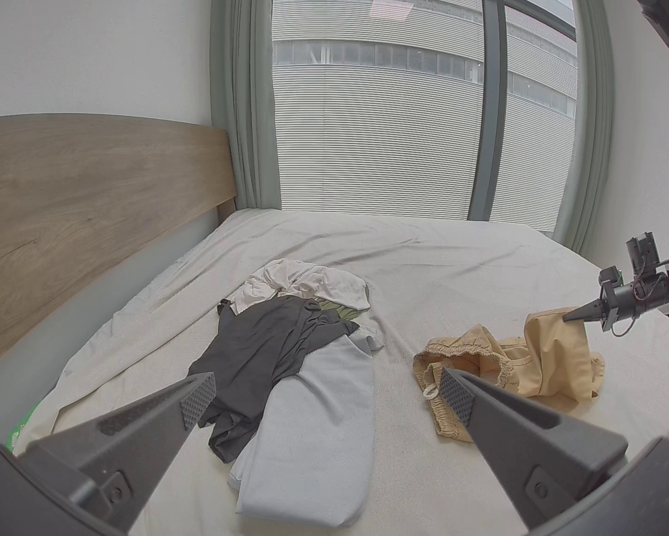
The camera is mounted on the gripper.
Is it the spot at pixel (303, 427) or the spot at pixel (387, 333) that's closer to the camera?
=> the spot at pixel (303, 427)
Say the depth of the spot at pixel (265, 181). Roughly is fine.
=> 130 centimeters
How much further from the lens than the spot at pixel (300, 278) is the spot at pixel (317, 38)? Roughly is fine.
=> 47 centimeters
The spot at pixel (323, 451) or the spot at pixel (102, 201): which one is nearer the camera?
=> the spot at pixel (323, 451)
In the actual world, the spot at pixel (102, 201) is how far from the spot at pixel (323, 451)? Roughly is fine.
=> 70 centimeters
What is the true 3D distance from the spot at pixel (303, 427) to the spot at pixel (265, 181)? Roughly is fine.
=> 128 centimeters
